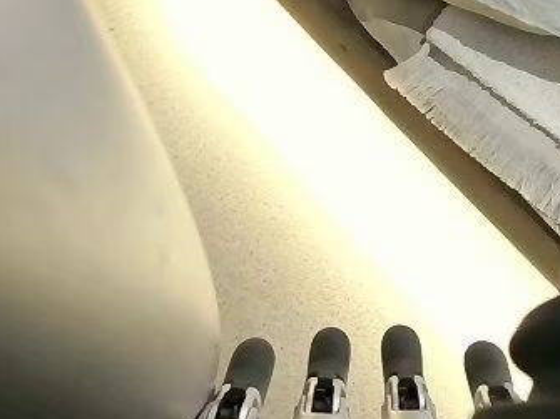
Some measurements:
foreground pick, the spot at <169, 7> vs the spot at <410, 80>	spot at <410, 80>
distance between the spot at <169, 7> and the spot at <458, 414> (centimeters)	71
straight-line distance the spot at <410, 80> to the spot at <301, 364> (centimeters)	36
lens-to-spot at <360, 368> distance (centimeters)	63
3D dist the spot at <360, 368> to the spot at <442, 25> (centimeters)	42
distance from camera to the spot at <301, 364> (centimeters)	62
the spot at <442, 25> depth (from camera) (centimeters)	55
